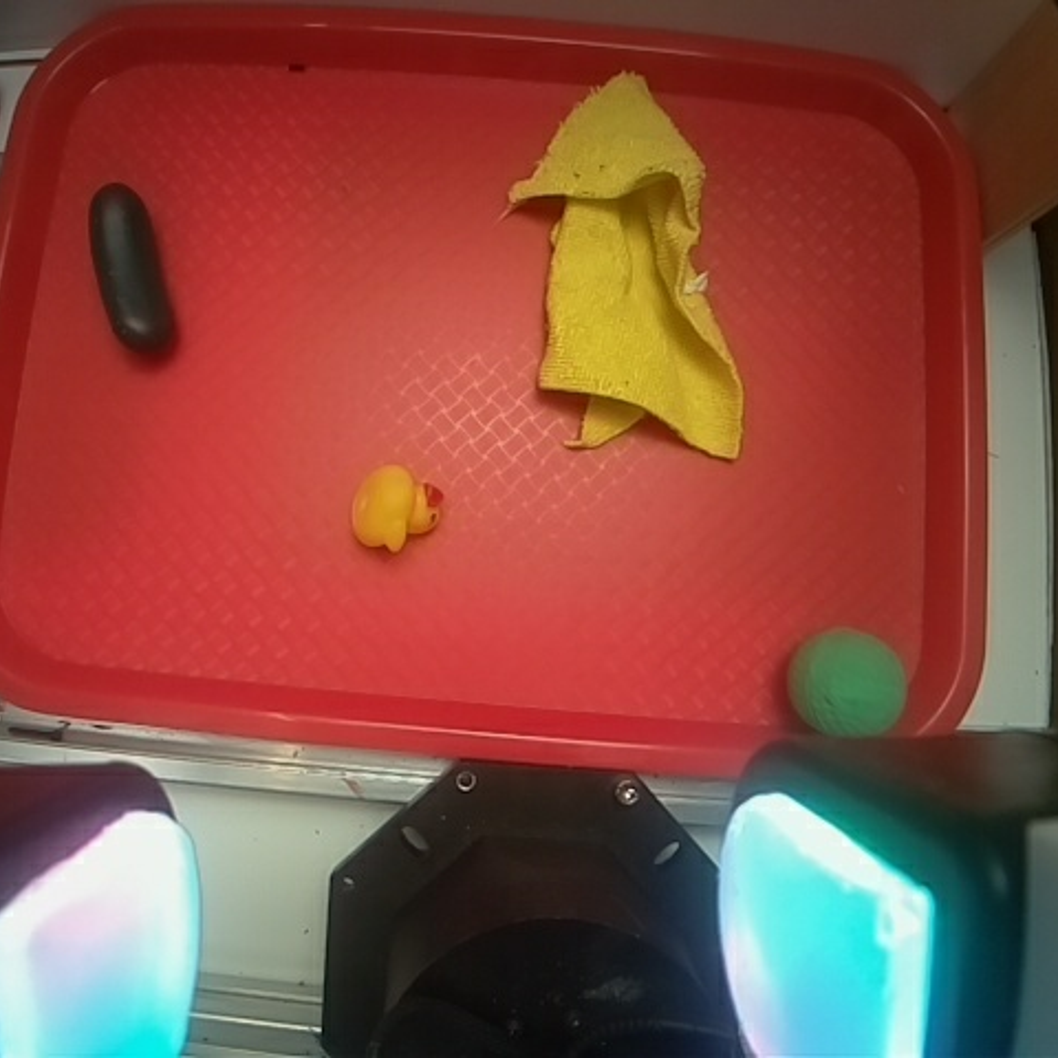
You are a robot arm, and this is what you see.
1. How long is the pickle @ x=131, y=265 from one end to the other?
7.3 centimetres
2. Planning a pinch grasp: is the pickle @ x=131, y=265 narrower than the 6.5 centimetres finger gap?
yes
3. So how far is the tray @ x=430, y=719 from the pickle @ x=131, y=265?
22.3 centimetres
